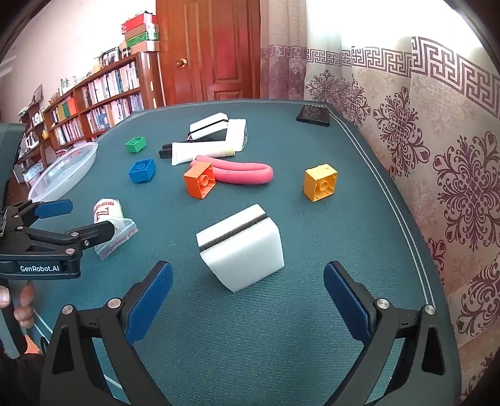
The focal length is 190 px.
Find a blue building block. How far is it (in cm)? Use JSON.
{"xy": [143, 169], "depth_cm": 23.7}
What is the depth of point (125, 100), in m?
1.062
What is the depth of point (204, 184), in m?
0.219
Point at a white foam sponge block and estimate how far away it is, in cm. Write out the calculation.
Location: (242, 250)
Edges: (208, 266), (278, 230)
Span in the image = sqrt((278 - 208)^2 + (266 - 230)^2) = 79 px
True span: about 4.7 cm
Distance = focal length * true span / span in the image = 190 * 4.7 / 79 = 11.3 cm
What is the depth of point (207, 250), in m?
0.112
